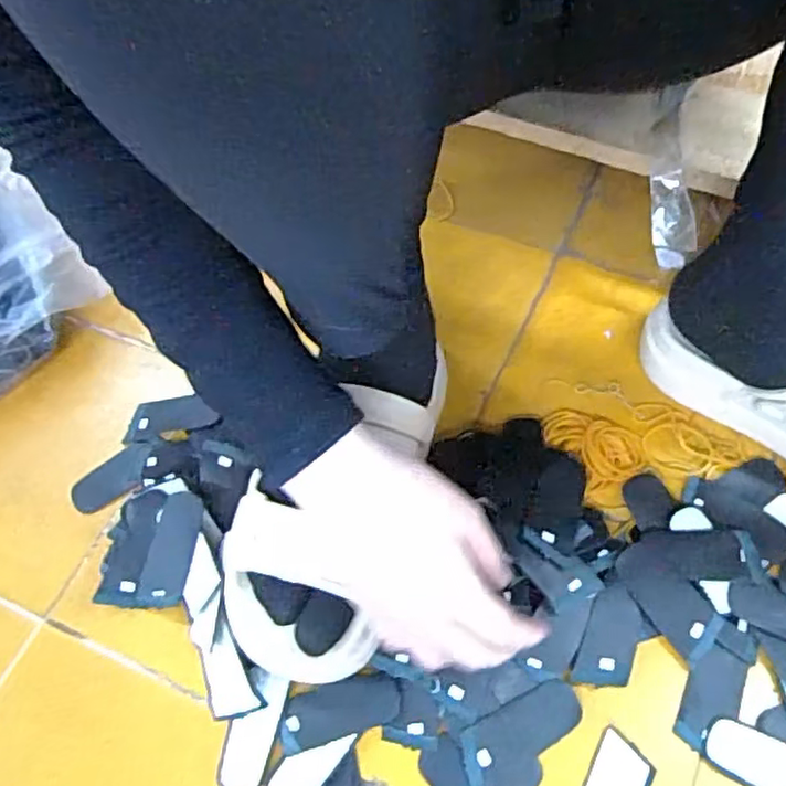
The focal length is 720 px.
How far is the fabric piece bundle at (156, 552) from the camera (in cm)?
46.9
